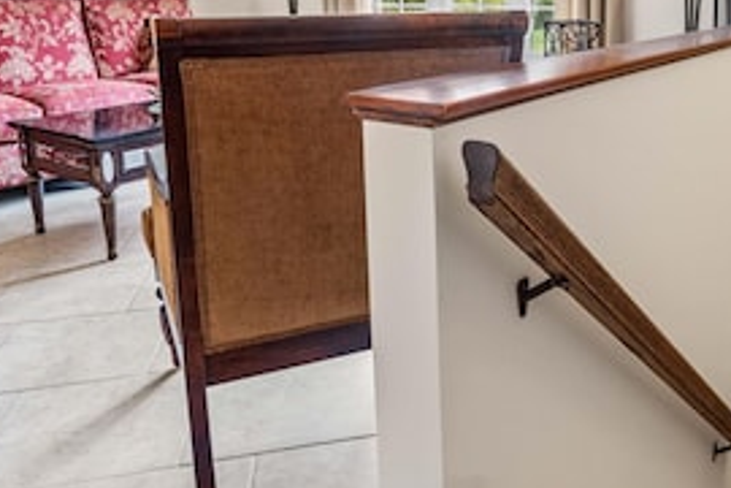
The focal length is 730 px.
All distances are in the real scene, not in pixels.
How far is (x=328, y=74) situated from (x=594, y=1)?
2739mm

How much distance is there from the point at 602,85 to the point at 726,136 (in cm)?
88

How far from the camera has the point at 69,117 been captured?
418 cm

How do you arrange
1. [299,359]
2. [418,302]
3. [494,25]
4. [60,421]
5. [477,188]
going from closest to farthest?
[477,188]
[418,302]
[494,25]
[299,359]
[60,421]

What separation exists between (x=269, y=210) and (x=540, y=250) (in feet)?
2.86

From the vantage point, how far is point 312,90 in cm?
170

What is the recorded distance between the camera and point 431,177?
102 centimetres

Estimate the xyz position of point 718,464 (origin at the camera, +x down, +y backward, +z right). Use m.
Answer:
(0.75, -2.46, 1.21)

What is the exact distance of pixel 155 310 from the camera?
3.31 metres

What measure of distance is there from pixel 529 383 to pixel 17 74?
4580 millimetres

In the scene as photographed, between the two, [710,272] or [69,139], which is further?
[69,139]

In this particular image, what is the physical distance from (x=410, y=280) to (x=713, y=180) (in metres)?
1.23

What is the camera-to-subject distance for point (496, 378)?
124cm

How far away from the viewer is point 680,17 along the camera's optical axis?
3.69 meters

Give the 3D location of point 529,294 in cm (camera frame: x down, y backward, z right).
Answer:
(8, -123, 28)

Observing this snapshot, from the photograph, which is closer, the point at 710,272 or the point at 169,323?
the point at 710,272

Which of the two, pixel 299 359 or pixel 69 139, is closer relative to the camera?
pixel 299 359

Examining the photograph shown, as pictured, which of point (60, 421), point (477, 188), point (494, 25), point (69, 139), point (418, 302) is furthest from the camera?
point (69, 139)

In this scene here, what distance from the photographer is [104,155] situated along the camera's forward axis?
3.66 metres

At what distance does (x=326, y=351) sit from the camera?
78.6 inches

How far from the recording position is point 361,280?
1.91m

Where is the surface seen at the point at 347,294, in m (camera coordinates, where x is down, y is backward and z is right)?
(0.11, -1.93, -0.03)

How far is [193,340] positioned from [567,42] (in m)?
2.60
